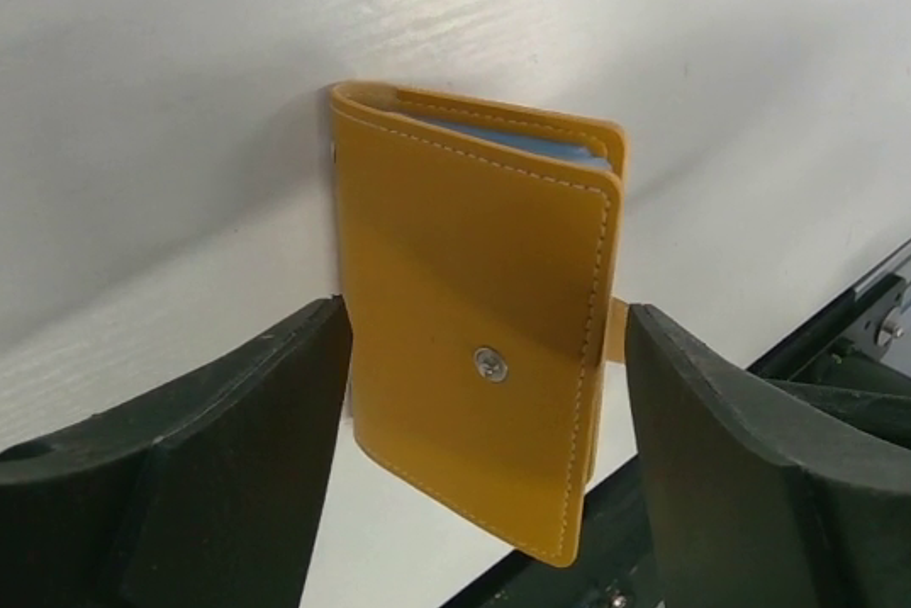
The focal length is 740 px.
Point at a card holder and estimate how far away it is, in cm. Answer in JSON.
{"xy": [479, 182], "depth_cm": 15.9}
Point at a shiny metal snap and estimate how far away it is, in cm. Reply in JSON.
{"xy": [489, 360], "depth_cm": 17.5}
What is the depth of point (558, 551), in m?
0.180
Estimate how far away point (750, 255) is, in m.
0.352
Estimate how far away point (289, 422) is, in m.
0.111
